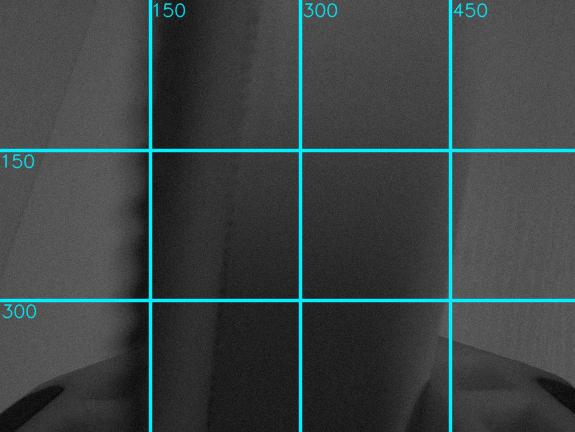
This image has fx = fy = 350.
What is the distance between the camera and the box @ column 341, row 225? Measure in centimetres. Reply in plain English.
In this image, the depth of the box @ column 341, row 225 is roughly 5.8 cm.

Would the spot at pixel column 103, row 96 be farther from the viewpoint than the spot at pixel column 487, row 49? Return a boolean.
true

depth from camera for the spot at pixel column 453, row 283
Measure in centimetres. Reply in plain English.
The depth of the spot at pixel column 453, row 283 is 19.3 cm.

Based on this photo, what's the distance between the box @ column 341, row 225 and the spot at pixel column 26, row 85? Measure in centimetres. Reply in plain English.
The straight-line distance between the box @ column 341, row 225 and the spot at pixel column 26, row 85 is 58.7 cm.

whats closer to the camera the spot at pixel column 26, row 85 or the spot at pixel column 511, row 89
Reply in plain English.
Of the spot at pixel column 511, row 89 and the spot at pixel column 26, row 85, the one nearer the lens is the spot at pixel column 511, row 89.

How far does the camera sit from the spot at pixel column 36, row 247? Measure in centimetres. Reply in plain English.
In camera coordinates, the spot at pixel column 36, row 247 has a depth of 38.8 cm.

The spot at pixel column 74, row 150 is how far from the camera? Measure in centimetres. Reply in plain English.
The spot at pixel column 74, row 150 appears at a camera distance of 40.2 cm.

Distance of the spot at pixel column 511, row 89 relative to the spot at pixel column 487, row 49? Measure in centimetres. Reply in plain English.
The straight-line distance between the spot at pixel column 487, row 49 and the spot at pixel column 511, row 89 is 3.2 cm.

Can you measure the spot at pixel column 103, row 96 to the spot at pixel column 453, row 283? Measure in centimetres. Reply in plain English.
A string stretched from the spot at pixel column 103, row 96 to the spot at pixel column 453, row 283 would measure 40.8 cm.

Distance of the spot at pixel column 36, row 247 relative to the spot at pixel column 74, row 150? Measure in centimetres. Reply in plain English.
Straight-line distance, the spot at pixel column 74, row 150 to the spot at pixel column 36, row 247: 11.7 cm.

